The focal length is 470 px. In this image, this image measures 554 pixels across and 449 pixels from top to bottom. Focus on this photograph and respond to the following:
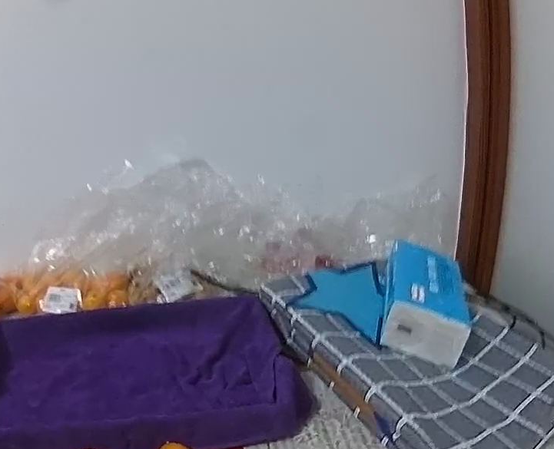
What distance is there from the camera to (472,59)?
0.689m

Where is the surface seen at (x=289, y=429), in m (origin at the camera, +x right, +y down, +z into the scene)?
(0.013, 0.172, 0.373)

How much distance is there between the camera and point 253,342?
49.7cm

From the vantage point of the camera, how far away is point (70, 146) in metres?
0.628

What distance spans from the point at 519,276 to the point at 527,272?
0.023m

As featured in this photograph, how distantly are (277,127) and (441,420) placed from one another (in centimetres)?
46.3

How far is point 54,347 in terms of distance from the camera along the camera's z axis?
499 millimetres

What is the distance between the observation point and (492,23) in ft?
2.116

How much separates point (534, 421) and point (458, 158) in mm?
491

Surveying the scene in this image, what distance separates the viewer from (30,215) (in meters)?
0.639

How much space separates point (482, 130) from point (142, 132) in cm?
51.7

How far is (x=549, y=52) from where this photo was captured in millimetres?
567

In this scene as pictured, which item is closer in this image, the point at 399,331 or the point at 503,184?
the point at 399,331

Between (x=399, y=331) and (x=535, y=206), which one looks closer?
(x=399, y=331)

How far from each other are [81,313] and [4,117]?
12.63 inches

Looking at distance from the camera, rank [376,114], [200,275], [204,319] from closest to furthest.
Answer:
[204,319], [200,275], [376,114]

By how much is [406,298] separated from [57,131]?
51.0cm

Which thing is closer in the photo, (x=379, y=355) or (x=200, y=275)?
(x=379, y=355)

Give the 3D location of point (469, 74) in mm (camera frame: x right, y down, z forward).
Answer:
(311, -259, 703)

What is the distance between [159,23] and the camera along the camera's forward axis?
608 millimetres

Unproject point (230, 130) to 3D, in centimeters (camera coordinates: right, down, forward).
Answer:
(-6.4, -13.8, 67.3)

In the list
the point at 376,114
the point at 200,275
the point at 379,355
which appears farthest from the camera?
the point at 376,114

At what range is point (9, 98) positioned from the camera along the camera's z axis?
1.925 ft
